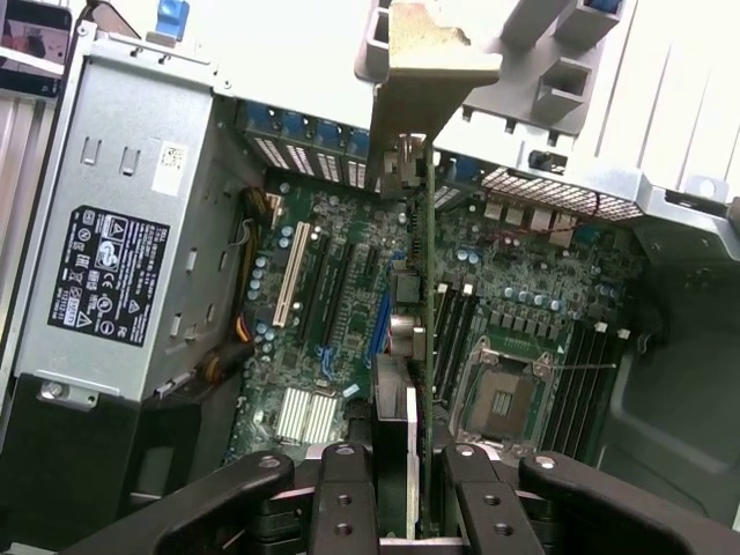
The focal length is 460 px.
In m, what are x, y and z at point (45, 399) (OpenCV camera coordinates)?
(-0.166, 0.060, 0.231)

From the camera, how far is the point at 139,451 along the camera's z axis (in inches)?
9.39

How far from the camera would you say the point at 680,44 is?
1.320 ft

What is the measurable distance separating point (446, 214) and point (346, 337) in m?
0.132

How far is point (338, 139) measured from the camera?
0.870 ft

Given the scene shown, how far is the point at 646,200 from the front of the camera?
0.804 ft

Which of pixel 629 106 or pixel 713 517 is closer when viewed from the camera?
pixel 713 517

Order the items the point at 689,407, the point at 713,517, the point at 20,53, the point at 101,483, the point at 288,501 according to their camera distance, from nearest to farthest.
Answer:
the point at 288,501 < the point at 101,483 < the point at 713,517 < the point at 689,407 < the point at 20,53

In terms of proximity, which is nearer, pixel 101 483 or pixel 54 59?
pixel 101 483

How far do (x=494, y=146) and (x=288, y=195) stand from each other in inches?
7.67

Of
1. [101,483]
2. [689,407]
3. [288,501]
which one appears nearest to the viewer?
[288,501]

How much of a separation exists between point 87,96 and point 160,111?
0.038 m

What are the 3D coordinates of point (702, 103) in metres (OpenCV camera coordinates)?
(0.299, -0.161, 0.403)

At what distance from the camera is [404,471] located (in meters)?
0.118

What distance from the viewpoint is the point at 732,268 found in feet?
0.889

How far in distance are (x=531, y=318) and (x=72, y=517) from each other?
33.9 cm

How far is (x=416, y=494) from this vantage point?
0.386ft

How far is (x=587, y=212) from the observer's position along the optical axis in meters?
0.340

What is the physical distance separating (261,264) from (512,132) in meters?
0.247

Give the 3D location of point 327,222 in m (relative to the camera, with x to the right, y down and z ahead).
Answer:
(-0.034, -0.050, 0.377)

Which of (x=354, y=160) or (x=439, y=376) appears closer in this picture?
(x=354, y=160)

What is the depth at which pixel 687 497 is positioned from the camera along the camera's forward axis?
28.8 cm

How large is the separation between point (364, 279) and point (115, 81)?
219 mm
